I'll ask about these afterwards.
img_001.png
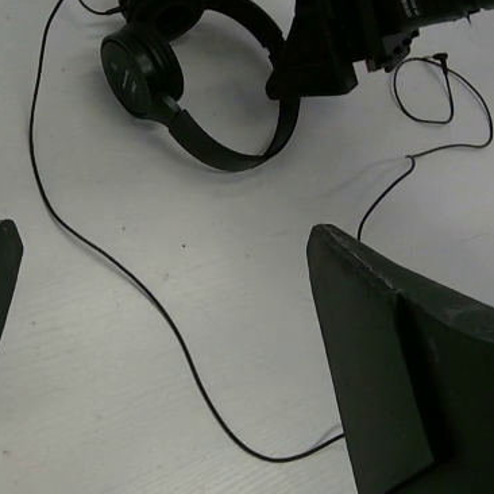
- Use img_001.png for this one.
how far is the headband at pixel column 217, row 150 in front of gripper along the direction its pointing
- 17.9 cm
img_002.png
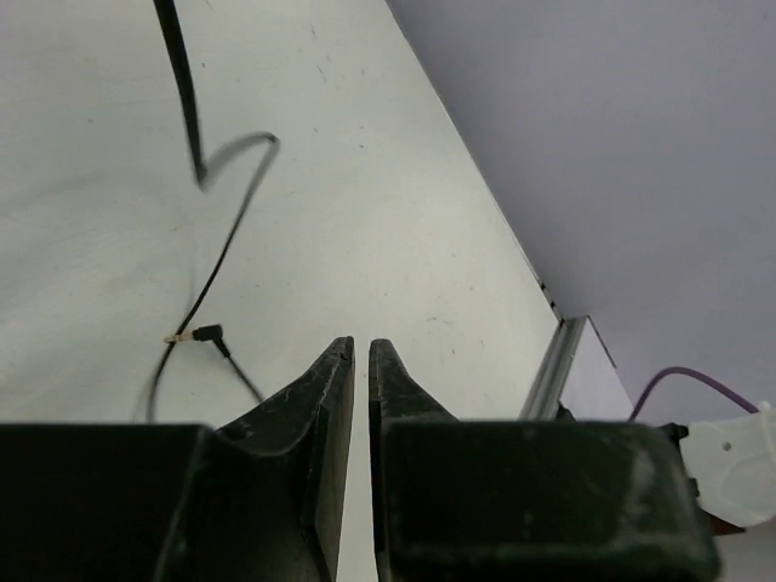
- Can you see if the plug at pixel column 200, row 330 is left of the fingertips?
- yep
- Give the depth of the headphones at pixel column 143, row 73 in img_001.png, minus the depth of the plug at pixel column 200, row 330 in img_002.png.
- 11.4 cm
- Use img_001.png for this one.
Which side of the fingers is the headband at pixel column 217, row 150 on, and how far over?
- right by 3.2 cm
